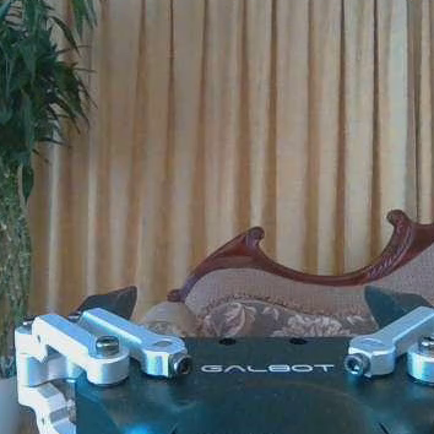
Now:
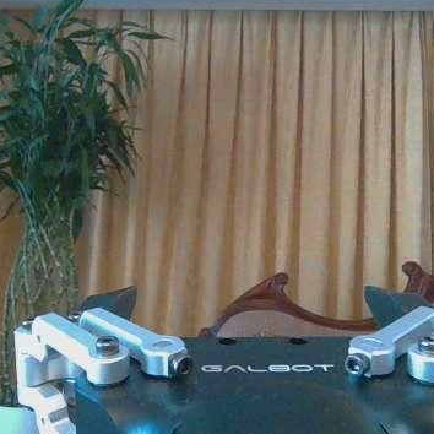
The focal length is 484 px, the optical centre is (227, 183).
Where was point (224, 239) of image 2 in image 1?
[195, 192]
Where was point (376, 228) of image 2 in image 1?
[358, 175]
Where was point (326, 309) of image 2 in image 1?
[305, 263]
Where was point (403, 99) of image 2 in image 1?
[387, 33]
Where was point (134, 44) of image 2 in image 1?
out of view
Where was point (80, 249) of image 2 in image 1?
[32, 209]
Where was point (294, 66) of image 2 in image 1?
out of view
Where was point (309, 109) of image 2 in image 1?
[284, 47]
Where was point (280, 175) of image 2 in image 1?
[253, 121]
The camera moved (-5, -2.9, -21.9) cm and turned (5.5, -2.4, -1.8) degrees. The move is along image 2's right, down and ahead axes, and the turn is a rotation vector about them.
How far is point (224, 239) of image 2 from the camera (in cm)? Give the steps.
In image 1: (195, 192)
Lens distortion: small
Without the rotation = (195, 192) rotated by (-5.5, 2.4, 1.8) degrees = (214, 238)
Disparity in x = 214 - 224 = -10 px
Pixels from centre = 214 - 227 = -13 px
Depth = (focal length * move right - pixels from centre * move ahead) / disparity = (484 * (-5) - (-13) * (-21.9)) / (-10) = (-2420 - 284.7) / (-10) = -2704.7 / (-10) = 270.5 cm
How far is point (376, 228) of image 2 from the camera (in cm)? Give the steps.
In image 1: (358, 175)
Lens distortion: small
Without the rotation = (358, 175) rotated by (-5.5, 2.4, 1.8) degrees = (380, 226)
Disparity in x = 380 - 376 = 4 px, too small to triangulate
Depth by eye ≈ 256.5 cm
